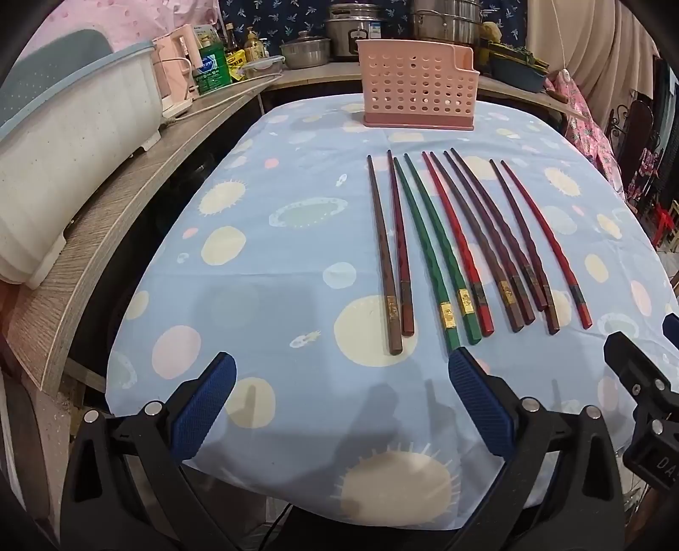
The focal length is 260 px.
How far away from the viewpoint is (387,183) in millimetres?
258

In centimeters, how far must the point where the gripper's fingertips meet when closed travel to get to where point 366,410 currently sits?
4.6

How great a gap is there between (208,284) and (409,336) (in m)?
0.166

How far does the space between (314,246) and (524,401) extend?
18.5 cm

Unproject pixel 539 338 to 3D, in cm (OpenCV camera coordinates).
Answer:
(14.1, 4.5, 14.2)

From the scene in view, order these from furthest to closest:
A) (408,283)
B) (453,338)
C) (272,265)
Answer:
(272,265) > (408,283) > (453,338)

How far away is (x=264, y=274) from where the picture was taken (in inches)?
8.00

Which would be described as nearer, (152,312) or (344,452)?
(344,452)

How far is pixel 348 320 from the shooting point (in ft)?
0.564

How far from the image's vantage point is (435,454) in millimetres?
112

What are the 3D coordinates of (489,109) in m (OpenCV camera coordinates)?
(0.331, -0.370, 0.425)

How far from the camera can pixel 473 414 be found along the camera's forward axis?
8.3 cm

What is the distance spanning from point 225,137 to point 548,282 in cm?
68.1

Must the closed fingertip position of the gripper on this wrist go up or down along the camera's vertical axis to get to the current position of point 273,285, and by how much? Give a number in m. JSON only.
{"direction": "up", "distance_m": 0.027}

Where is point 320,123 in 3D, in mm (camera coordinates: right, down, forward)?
(-33, -254, 387)

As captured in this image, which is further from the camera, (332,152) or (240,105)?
(240,105)

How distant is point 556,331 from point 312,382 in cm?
17.7

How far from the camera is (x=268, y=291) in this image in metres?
0.193

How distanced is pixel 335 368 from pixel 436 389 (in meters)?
0.062

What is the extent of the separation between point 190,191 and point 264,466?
1.862 feet

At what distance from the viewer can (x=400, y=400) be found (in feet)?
0.445

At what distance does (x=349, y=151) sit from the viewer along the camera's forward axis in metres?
0.309

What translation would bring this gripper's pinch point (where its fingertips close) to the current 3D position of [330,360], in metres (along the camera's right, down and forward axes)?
(-0.006, 0.018, 0.025)

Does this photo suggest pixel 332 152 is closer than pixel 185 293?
No

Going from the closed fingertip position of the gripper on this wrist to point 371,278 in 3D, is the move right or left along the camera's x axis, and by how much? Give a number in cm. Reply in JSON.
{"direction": "right", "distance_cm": 2.3}

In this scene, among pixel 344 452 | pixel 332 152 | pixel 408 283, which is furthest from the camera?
pixel 332 152

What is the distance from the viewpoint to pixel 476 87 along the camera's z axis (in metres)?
0.286
